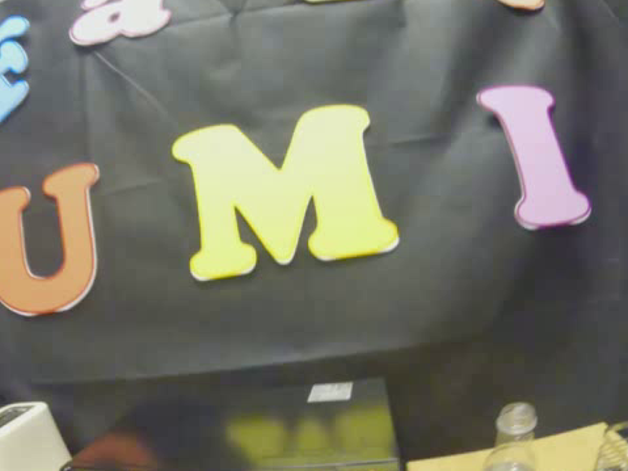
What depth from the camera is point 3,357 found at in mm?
696

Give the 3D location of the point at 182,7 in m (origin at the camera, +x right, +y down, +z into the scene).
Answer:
(-0.241, -0.573, 0.747)

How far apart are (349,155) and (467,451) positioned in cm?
63.6

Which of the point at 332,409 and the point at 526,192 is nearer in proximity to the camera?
the point at 332,409

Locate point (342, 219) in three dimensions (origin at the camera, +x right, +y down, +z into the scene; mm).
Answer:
(49, -31, 708)

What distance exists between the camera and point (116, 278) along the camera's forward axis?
0.705m

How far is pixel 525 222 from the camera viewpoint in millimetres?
677

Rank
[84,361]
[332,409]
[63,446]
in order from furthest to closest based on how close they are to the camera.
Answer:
[84,361] > [63,446] > [332,409]

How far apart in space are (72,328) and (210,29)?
2.413 ft

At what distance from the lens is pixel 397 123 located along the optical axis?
0.720 m

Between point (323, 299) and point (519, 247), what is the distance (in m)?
0.363

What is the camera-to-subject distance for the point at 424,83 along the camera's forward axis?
2.373ft

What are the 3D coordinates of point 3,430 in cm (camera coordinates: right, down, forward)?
(-47.9, 32.3, 44.9)

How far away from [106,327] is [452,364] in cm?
63.3

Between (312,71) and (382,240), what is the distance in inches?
14.80

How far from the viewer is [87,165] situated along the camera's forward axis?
72.5cm

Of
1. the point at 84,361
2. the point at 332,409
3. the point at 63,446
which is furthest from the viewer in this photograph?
the point at 84,361

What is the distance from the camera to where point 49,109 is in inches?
28.81

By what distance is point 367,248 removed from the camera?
0.699 m

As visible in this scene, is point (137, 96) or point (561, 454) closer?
point (561, 454)

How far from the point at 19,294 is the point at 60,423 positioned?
32.7 centimetres

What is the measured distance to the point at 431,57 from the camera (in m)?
0.727
